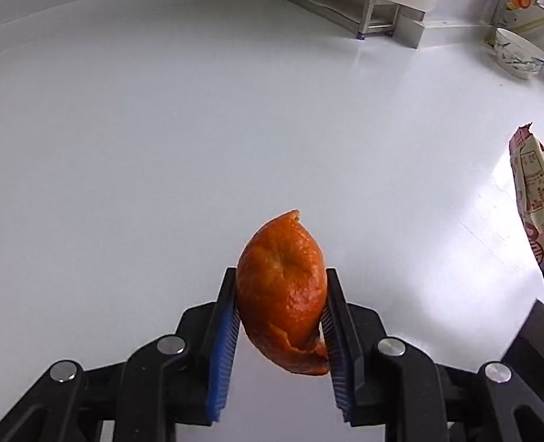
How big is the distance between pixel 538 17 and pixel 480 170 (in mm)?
522

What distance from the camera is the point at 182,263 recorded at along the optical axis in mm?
197

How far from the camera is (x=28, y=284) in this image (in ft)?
0.56

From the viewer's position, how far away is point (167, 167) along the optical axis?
24.2cm

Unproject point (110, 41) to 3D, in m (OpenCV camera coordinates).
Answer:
(-0.200, -0.215, 0.366)

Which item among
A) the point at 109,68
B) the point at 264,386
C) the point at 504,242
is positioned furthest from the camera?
the point at 109,68

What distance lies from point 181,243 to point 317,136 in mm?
146

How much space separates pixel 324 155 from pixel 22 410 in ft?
0.83

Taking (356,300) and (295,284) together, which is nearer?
(295,284)

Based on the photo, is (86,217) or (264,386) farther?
(86,217)

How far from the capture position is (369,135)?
0.975 ft

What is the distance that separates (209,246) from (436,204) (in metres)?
0.17

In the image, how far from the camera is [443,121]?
0.34m

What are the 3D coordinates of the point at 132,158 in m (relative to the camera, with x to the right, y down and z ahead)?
(-0.102, -0.044, 0.243)

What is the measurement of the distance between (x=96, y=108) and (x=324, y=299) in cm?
27.2

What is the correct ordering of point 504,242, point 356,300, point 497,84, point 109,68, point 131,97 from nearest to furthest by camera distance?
point 356,300 → point 504,242 → point 131,97 → point 109,68 → point 497,84

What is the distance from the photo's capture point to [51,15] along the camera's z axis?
1.170 ft

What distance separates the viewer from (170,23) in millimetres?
409

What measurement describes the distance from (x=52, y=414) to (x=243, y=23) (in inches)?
19.08

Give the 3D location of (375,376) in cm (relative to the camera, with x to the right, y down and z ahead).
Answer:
(2.3, 3.5, 7.3)

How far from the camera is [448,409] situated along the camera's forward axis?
0.207ft

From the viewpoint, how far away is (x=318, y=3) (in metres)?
0.47

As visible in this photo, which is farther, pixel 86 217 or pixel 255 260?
pixel 86 217
